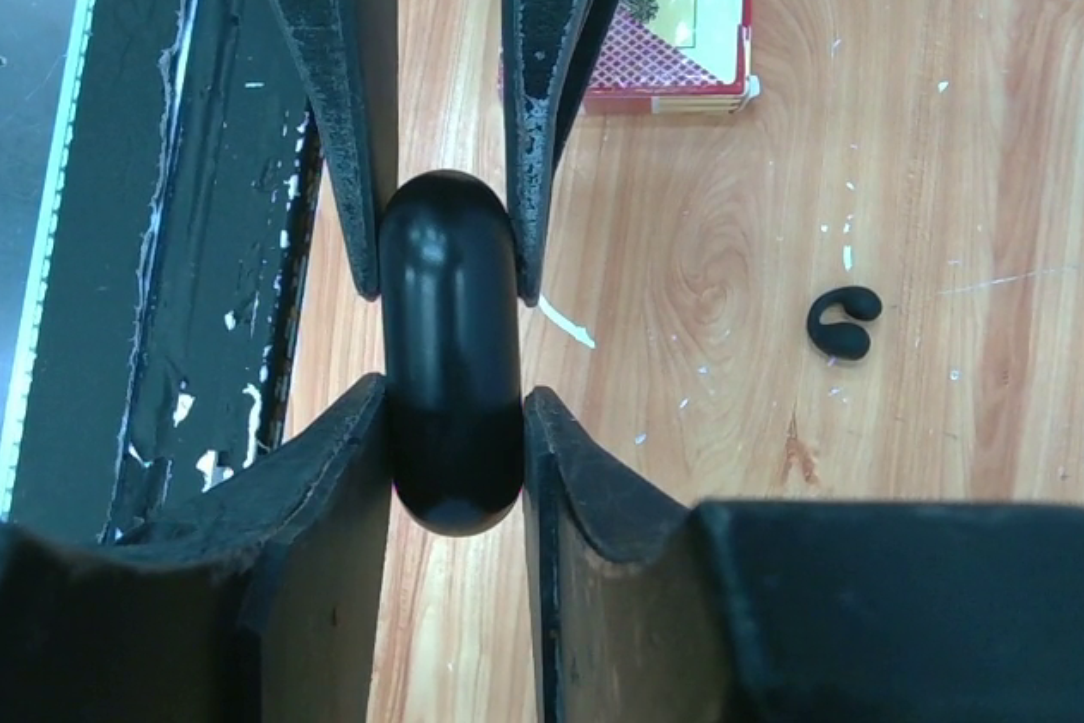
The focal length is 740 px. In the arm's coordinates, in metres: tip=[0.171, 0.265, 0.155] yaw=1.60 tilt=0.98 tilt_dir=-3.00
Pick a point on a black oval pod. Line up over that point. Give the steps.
Black oval pod: pixel (447, 237)
Where the gripper would land: (457, 399)
Error right in the picture ≈ 0.005 m
Error up in the picture ≈ 0.028 m
Picture right, in the arm's axes = (cos(yaw), sin(yaw)) = (cos(1.60), sin(1.60)) = (-0.029, 1.000)
Picture up, in the arm's axes = (-sin(yaw), cos(yaw)) = (-1.000, -0.029)
Move = error right * picture right + error up * picture up = 0.005 * (-0.029, 1.000) + 0.028 * (-1.000, -0.029) = (-0.028, 0.004) m
New position = tip + move = (0.171, 0.265) + (-0.028, 0.004) = (0.143, 0.269) m
Length of the move = sqrt((-0.028)^2 + 0.004^2) = 0.028 m
Lined up before the move (within 0.02 m)? 0.028 >= 0.02, so no
